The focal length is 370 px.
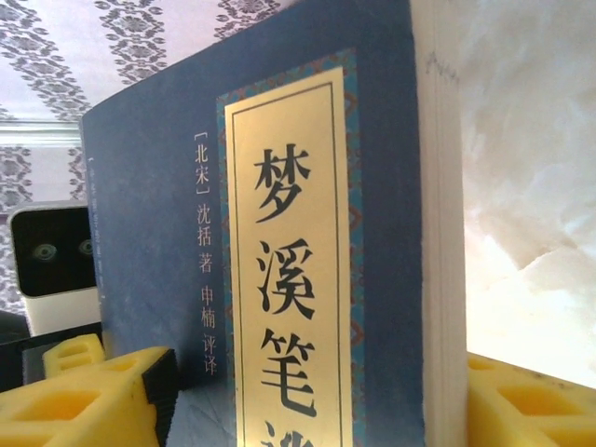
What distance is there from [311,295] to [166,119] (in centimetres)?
5.8

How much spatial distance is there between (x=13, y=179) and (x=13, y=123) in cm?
10.5

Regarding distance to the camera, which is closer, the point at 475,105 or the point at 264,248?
the point at 264,248

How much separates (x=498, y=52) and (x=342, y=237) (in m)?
0.180

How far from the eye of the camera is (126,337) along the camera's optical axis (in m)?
0.116

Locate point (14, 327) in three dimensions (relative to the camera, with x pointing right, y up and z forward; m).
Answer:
(-0.177, -0.062, 0.226)

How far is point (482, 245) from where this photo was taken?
206mm

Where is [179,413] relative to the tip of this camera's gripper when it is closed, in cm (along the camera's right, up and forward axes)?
(-3.3, -1.5, 0.6)

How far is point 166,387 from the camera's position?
88 mm

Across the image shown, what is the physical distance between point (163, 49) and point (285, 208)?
50.9 centimetres

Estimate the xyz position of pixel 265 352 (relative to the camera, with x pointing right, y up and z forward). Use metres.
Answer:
(-0.007, -0.026, 0.077)

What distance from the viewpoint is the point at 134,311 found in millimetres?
110

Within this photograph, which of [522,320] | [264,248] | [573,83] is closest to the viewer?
[264,248]

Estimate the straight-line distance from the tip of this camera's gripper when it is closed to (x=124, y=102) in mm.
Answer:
86

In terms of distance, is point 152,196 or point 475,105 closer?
point 152,196

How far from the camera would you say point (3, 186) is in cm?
68.6

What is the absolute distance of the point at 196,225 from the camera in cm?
8.8

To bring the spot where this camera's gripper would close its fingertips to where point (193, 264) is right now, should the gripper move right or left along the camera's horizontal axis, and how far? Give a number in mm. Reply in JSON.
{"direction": "left", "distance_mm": 26}

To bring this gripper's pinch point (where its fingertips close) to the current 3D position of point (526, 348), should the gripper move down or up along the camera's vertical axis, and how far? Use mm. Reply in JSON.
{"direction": "down", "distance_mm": 26}

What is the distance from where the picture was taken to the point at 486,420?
0.063 metres

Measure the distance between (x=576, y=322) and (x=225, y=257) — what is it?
0.528 feet

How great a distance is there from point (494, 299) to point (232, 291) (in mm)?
173

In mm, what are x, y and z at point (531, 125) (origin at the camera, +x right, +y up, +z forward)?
(111, 49, 172)

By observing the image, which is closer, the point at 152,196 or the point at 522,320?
the point at 152,196

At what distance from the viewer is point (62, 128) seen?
0.695 metres

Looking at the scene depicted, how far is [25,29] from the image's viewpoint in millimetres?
424

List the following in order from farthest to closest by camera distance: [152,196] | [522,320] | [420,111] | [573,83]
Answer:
[522,320]
[573,83]
[152,196]
[420,111]
